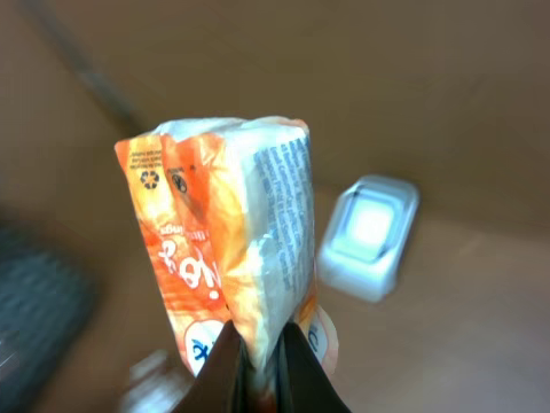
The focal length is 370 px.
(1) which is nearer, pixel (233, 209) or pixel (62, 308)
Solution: Pixel (233, 209).
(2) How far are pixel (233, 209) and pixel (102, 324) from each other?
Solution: Approx. 60.7 cm.
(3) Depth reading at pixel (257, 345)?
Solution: Approx. 7.8 cm.
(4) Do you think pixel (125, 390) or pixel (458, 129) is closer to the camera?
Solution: Pixel (458, 129).
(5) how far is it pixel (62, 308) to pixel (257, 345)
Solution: Approx. 59.6 cm.
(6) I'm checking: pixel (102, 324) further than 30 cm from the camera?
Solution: Yes.
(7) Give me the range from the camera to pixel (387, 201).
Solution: Approx. 47.5 cm.
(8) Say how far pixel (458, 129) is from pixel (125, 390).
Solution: Approx. 53.4 cm.
